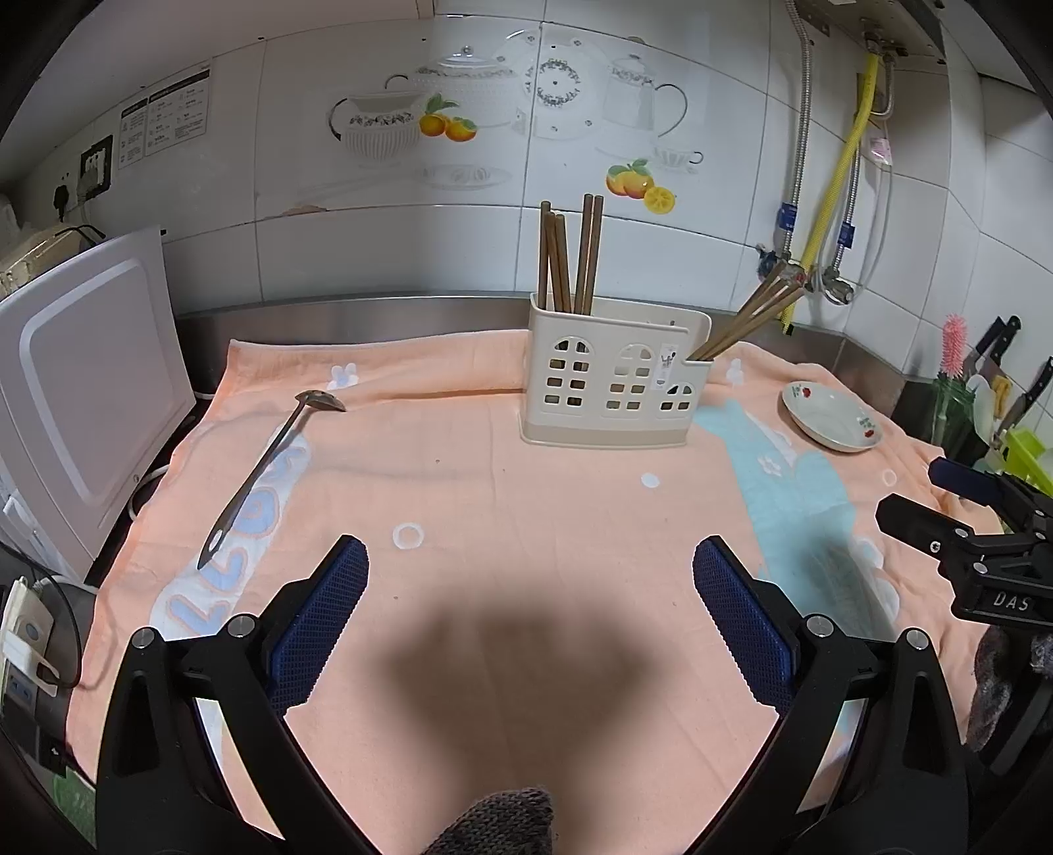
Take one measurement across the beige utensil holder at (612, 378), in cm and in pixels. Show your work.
Actual span ≈ 15.6 cm
Opposite edges: (611, 448), (624, 300)
Span in pixels = √((624 − 611)² + (448 − 300)²) = 149 px
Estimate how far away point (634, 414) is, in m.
0.41
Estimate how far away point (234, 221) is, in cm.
34.9
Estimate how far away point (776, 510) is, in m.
0.36
